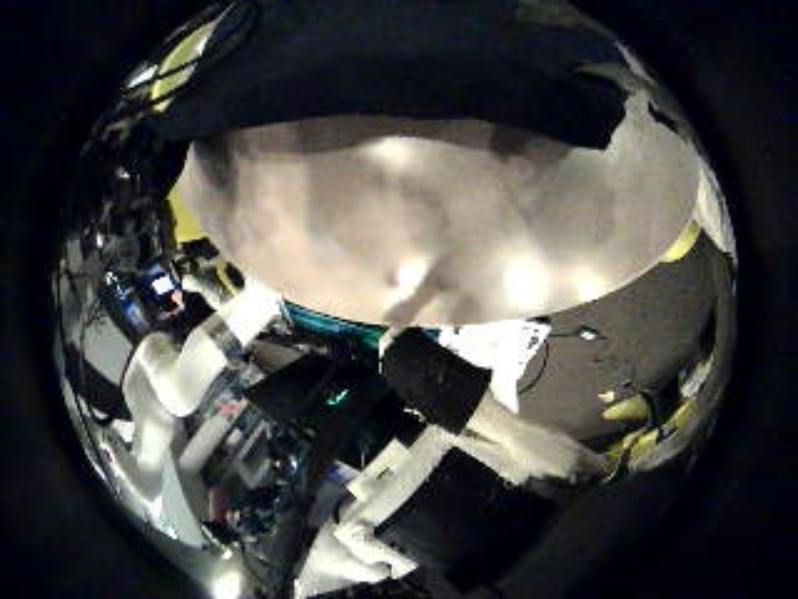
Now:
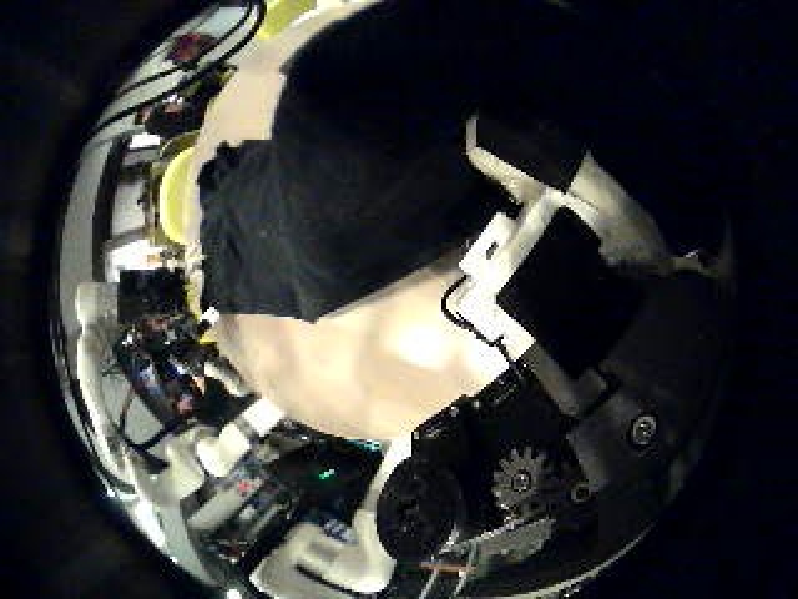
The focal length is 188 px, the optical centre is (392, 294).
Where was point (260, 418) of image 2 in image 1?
[241, 316]
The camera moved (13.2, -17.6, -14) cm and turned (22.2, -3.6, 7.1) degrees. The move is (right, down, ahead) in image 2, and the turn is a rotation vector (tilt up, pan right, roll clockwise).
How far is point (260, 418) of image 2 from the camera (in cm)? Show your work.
Match in image 1: (241, 316)
Lens distortion: too large to triangulate
Depth ≈ 41.7 cm
